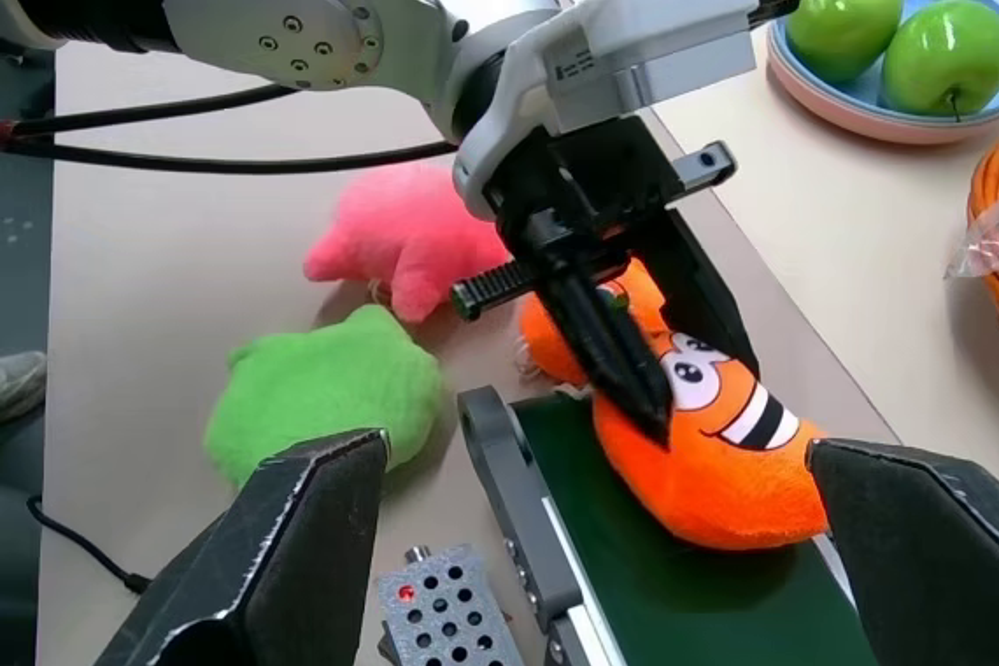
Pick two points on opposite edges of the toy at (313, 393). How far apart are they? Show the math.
True span ≈ 9.4 cm
Opposite edges: (217, 406), (441, 378)
Span in the image = sqrt((441 - 217)^2 + (406 - 378)^2) = 226 px
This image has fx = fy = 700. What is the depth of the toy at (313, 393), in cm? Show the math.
Depth = focal length * true span / span in the image = 700 * 9.4 / 226 = 29.1 cm
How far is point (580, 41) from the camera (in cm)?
16.5
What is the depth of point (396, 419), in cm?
29.5
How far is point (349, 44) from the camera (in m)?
0.248
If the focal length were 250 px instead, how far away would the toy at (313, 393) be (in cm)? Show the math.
Depth = focal length * true span / span in the image = 250 * 9.4 / 226 = 10.4 cm
